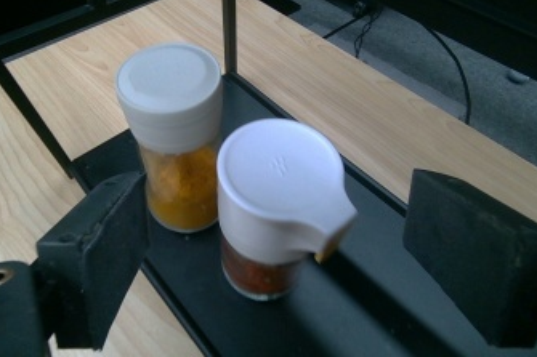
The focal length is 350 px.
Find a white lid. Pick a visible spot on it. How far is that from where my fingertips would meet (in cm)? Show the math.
Where the fingertips would meet: pixel (270, 191), depth ≈ 11.2 cm
White lid: pixel (169, 87), depth ≈ 17.9 cm
Forward = object depth − fingertip depth = 17.9 − 11.2 = 6.7 cm
Right of the fingertips ≈ -4.7 cm
Down from the fingertips ≈ -4.9 cm
Total distance = √(forward² + right² + down²) = √(6.7² + (-4.7)² + (-4.9)²) = 9.5 cm
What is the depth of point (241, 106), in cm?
36.6
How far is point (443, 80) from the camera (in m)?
1.369
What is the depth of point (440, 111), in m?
0.387
